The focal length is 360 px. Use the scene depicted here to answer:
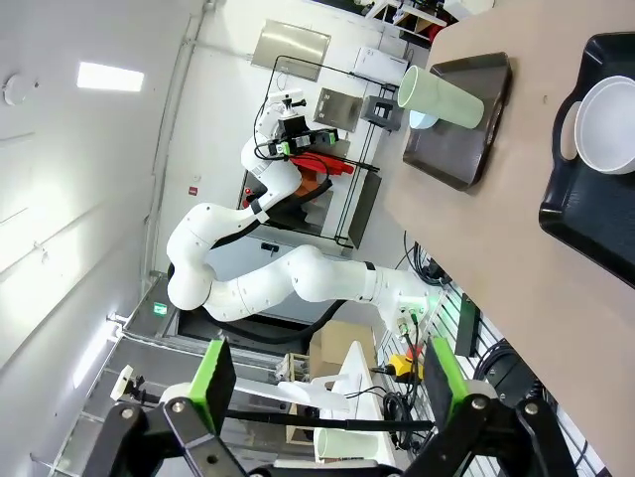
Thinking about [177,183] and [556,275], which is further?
[177,183]

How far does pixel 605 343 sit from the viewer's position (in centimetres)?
29.4

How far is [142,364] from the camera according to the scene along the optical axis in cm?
303.1

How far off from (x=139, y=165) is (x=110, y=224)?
71.2 cm

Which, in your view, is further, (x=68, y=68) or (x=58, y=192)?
(x=58, y=192)

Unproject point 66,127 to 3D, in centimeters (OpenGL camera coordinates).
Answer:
(-161.4, 77.8, -181.9)

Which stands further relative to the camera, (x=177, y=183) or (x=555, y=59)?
(x=177, y=183)

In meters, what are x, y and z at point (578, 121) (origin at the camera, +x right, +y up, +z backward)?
(0.301, 0.148, -0.322)

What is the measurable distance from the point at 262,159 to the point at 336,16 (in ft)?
12.676

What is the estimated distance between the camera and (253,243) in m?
4.375

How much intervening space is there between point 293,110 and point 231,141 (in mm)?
3657

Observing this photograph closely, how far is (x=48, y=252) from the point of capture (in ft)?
6.309

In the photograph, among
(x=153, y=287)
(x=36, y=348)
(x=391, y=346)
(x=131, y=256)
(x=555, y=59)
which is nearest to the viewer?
(x=555, y=59)

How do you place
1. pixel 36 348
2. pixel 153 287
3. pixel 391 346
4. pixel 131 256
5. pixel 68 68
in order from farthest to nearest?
pixel 153 287 > pixel 131 256 > pixel 36 348 > pixel 68 68 > pixel 391 346

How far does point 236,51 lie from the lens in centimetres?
377.9

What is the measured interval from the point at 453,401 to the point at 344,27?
15.036 ft

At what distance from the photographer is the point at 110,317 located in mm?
3232

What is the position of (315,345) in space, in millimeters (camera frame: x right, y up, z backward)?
(-36, -848, -3121)

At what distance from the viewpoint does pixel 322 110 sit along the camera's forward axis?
13.899ft

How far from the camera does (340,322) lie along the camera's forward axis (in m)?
3.169

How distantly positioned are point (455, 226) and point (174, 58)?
12.207ft

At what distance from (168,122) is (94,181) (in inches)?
62.96

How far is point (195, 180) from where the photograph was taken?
4277mm
